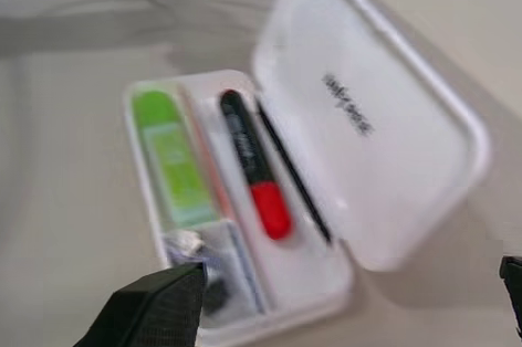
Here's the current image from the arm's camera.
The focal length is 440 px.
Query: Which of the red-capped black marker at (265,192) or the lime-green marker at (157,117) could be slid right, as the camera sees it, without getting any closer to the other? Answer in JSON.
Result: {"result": "the red-capped black marker"}
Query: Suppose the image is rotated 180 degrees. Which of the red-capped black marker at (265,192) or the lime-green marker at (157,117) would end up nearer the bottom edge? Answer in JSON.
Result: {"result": "the lime-green marker"}
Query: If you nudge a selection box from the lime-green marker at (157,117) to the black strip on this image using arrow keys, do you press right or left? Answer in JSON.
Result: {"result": "right"}
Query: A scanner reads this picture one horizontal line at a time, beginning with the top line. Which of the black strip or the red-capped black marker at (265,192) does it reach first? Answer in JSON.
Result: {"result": "the black strip"}
